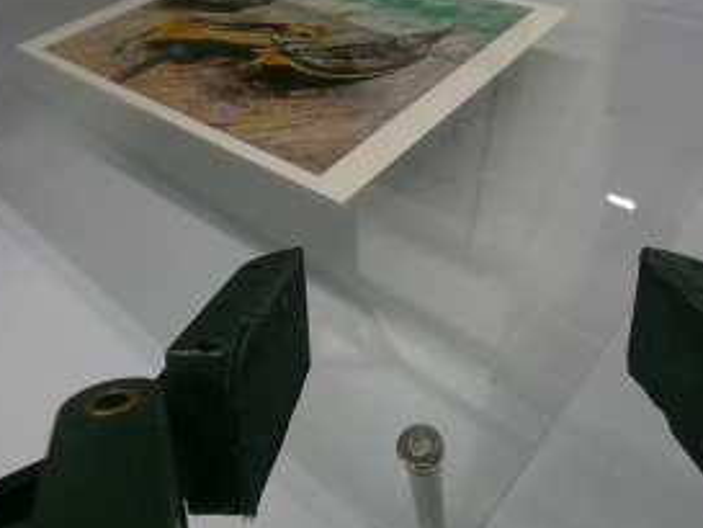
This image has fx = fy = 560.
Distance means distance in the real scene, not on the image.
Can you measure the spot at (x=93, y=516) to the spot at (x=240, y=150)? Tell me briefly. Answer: About 0.124 m, straight-line.
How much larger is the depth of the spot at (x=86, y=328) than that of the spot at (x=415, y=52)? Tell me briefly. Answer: Close to 0.034 m.
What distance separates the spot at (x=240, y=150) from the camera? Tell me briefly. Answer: Somewhere near 0.164 m.
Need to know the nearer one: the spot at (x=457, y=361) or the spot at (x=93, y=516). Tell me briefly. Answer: The spot at (x=93, y=516) is closer to the camera.
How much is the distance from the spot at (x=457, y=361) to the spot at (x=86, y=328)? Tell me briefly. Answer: Approximately 0.141 m.
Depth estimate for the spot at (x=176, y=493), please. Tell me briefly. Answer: I'd say 0.056 m.
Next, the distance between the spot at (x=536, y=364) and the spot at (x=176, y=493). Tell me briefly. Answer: I get 0.125 m.
